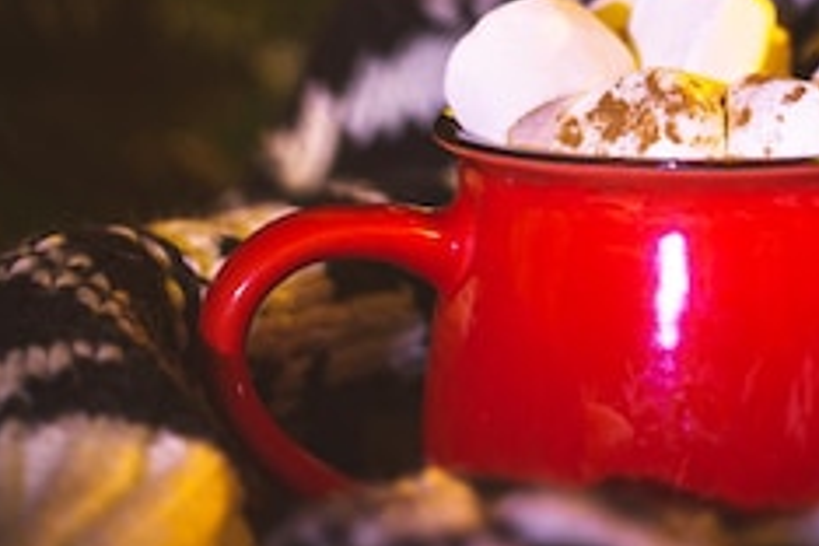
Q: From the camera, how far is the red enamel mug? In centimetres, please. Reply in plain English.
A: That's 44.5 cm.
Q: What's the distance from my viewpoint to the pile of marshmallow seen at (x=691, y=78)? In centimetres, please. Reply in plain English.
A: Roughly 46.7 cm.
Q: Please tell me the depth of the marshmallow seen at (x=635, y=120) as seen from the camera. In centimetres, please. Reply in plain English.
A: Roughly 45.7 cm.
Q: At what distance from the camera does the mug handle appear? In centimetres, please. Reply in plain English.
A: Approximately 46.1 cm.
Q: Tell me the distance between the camera and the surface at (x=789, y=344). In centimetres, please. Reply in plain English.
A: It's roughly 44.5 cm from the lens.
Q: Please estimate how far the mug handle seen at (x=274, y=267) lies from the red enamel mug seen at (x=649, y=316). In centimetres, please. Reply in plain English.
A: My estimate is 5.8 cm.
